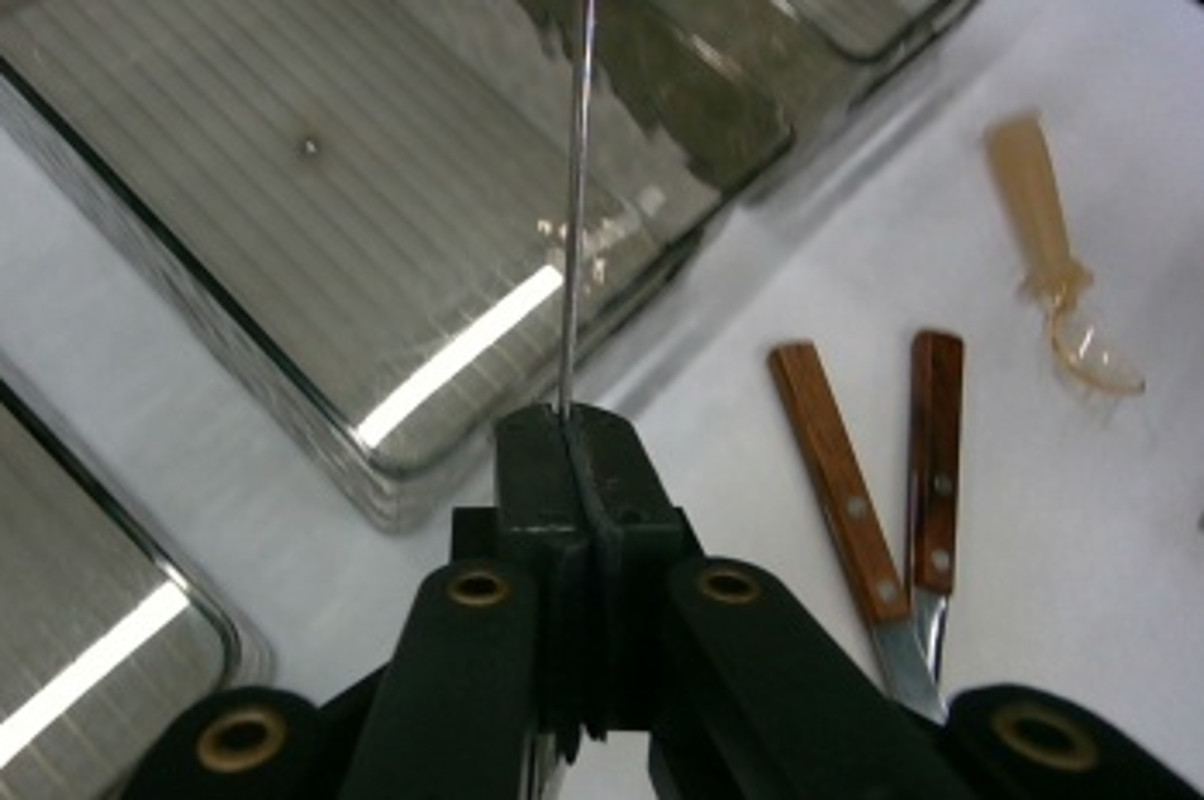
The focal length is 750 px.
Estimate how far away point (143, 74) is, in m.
0.28
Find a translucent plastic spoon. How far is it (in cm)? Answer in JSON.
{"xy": [1057, 277], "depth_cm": 29.4}
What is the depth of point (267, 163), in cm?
27.0
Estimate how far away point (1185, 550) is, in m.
0.27
